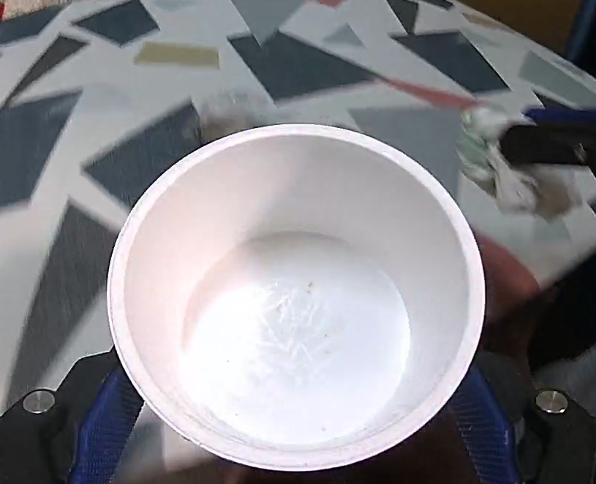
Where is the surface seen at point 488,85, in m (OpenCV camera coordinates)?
(0.198, -0.157, 0.416)

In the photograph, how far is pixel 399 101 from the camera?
0.376 metres

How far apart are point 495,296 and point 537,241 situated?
6.0 centimetres

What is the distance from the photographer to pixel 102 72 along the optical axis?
1.238ft

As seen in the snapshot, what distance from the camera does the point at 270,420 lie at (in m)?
0.113

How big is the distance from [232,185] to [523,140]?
0.130 meters

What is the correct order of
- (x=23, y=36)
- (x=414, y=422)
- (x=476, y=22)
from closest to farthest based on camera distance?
(x=414, y=422) < (x=23, y=36) < (x=476, y=22)

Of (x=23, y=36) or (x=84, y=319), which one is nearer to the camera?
(x=84, y=319)

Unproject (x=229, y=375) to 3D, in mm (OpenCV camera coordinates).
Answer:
(-18, 37, 119)

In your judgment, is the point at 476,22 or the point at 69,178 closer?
the point at 69,178

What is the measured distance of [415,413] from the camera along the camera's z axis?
85 millimetres

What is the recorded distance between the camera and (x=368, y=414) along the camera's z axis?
0.113 meters

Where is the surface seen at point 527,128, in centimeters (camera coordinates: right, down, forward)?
(9.9, -4.7, 17.1)

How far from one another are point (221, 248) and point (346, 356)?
1.86 inches

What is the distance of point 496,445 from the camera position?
7.9cm

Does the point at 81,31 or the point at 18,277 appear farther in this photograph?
the point at 81,31

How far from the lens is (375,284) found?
13.1cm

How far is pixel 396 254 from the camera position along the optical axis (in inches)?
4.93

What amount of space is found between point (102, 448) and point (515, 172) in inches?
7.38

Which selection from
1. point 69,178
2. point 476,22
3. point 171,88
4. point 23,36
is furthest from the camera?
point 476,22

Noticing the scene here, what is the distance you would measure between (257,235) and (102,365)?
0.061m

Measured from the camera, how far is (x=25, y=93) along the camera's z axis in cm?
34.8

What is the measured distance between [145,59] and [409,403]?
16.13 inches
